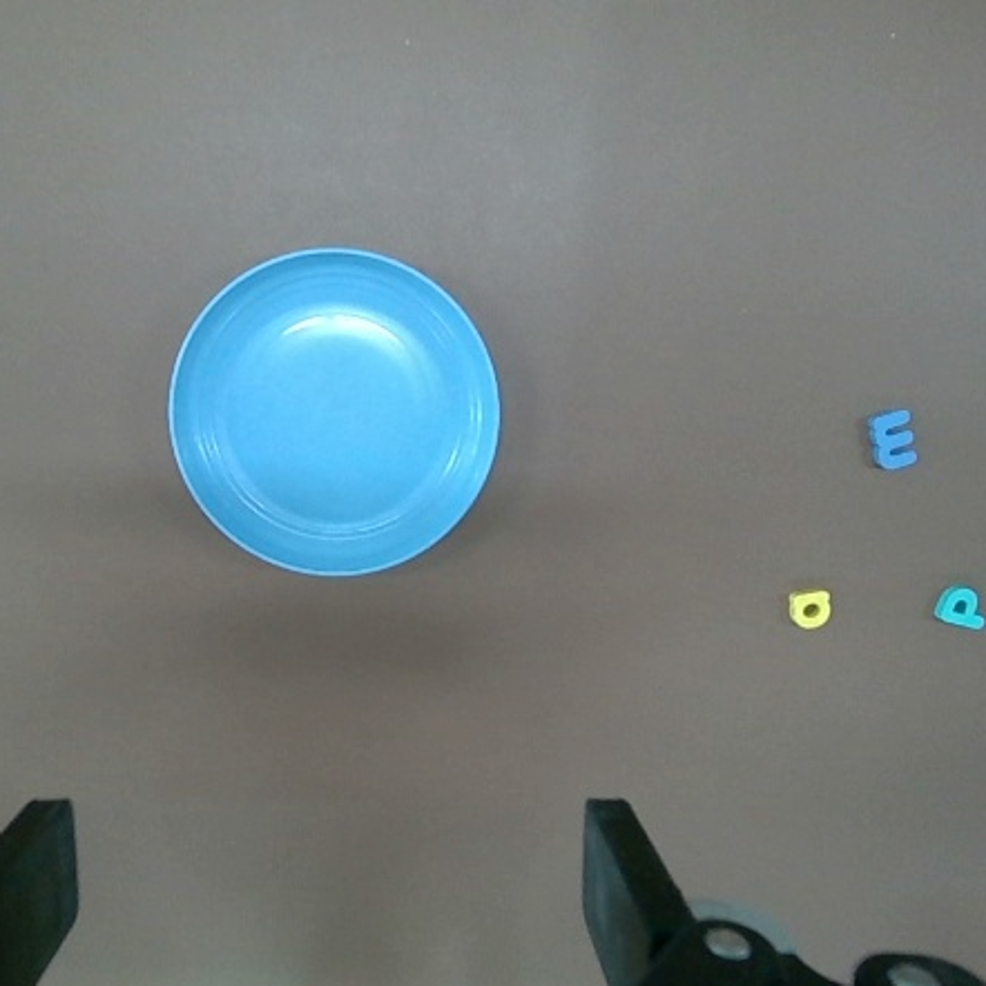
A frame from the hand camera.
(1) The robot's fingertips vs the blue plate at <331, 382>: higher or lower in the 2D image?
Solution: lower
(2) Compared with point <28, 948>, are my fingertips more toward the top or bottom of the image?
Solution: top
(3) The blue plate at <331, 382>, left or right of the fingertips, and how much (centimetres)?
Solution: 2.4 left
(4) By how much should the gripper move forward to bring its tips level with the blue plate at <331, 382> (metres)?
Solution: 0.376
